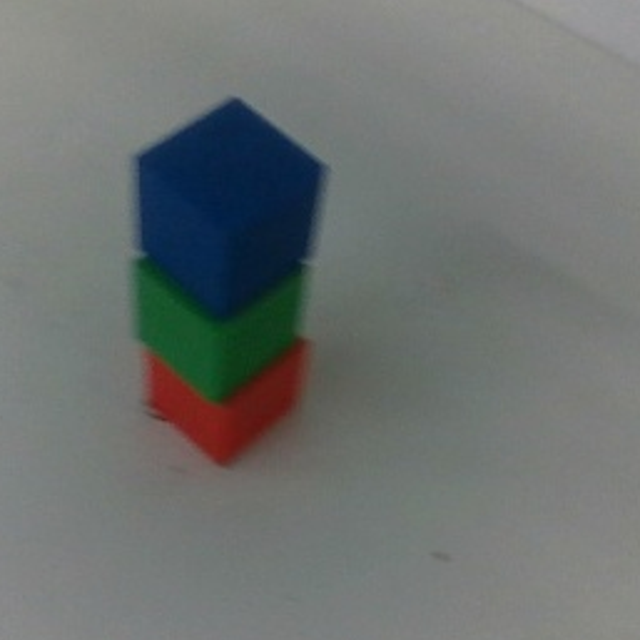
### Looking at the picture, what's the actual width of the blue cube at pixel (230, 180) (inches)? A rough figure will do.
3 in

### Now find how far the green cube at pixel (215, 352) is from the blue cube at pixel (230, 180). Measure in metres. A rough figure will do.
0.07 m

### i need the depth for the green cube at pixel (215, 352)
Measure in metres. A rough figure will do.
0.43 m

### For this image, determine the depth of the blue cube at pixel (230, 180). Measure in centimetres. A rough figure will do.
39 cm

